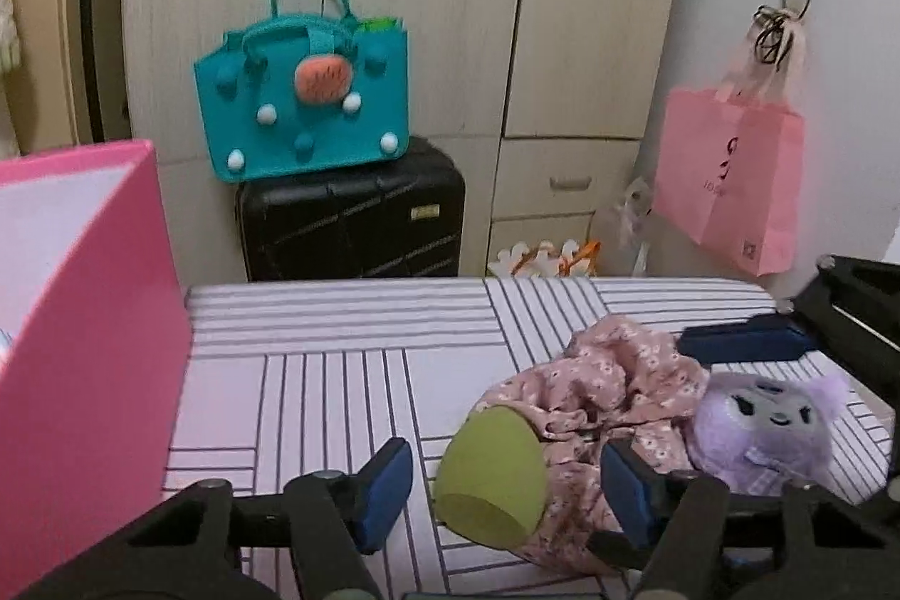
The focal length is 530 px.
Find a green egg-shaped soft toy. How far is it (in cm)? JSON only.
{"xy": [489, 487], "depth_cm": 16.7}
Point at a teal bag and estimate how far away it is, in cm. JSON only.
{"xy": [304, 100], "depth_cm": 60.4}
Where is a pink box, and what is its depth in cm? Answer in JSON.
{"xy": [77, 349], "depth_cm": 11.5}
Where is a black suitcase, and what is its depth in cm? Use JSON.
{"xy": [354, 220], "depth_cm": 72.8}
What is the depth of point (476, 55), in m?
0.853
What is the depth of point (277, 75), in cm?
59.1
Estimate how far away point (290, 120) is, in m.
0.639
